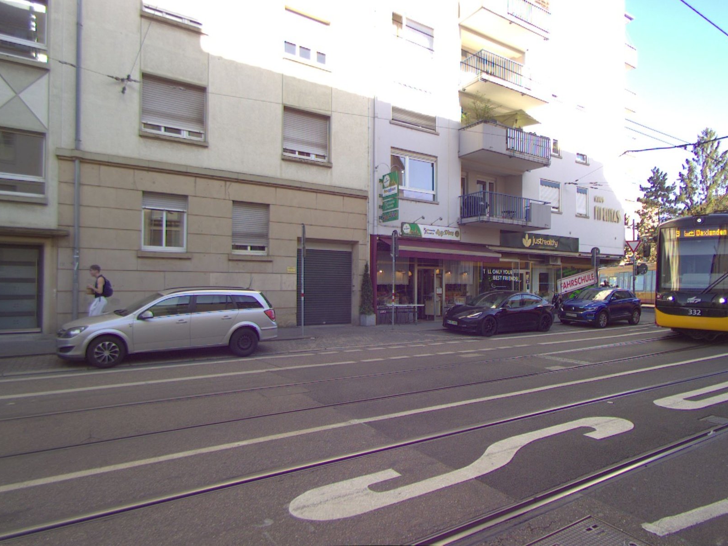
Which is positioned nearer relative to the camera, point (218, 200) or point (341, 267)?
point (218, 200)

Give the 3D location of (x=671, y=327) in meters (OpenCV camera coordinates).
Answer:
(10.50, 1.79, 14.76)

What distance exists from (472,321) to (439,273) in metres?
4.92

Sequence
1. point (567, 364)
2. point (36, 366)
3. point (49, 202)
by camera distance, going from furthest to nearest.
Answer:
point (49, 202) > point (36, 366) > point (567, 364)

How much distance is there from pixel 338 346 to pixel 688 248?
10250 mm

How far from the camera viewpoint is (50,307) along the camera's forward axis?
11.9 meters

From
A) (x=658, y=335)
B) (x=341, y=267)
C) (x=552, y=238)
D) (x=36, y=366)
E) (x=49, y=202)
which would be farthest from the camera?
(x=552, y=238)

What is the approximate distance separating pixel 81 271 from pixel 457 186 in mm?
15570

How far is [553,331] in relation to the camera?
1456 centimetres

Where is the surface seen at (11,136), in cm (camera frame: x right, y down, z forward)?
(-1022, -382, 1360)

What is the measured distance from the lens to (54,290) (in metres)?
11.9

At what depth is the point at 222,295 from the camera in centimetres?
1044

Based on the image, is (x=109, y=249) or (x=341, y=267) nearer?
(x=109, y=249)

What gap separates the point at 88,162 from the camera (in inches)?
484

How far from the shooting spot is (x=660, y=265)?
12.6 meters

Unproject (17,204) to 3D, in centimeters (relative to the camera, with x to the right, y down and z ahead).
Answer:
(-857, -162, 1157)

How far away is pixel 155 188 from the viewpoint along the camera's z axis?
43.0 ft

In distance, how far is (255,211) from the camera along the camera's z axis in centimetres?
1475

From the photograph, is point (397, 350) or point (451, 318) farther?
point (451, 318)

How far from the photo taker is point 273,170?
14.9 m

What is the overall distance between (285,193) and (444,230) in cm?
694

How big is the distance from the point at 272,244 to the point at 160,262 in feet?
11.0

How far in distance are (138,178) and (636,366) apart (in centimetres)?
1296
